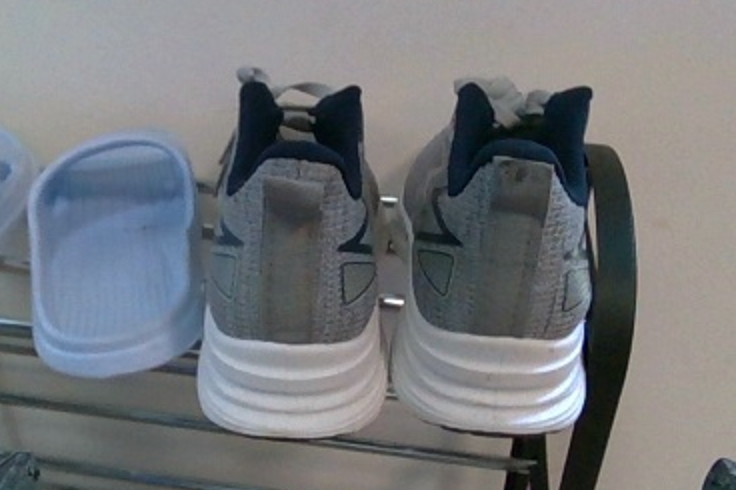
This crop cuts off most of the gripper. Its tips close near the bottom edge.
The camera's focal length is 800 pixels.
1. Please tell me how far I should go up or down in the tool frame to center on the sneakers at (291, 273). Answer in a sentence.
The gripper's vertical error to the sneakers at (291, 273), expressed in its own frame, is 8.6 centimeters down.
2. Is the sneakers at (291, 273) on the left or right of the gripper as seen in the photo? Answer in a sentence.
Relative to the end effector, the sneakers at (291, 273) falls on the left.
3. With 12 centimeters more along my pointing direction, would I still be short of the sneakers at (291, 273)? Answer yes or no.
yes
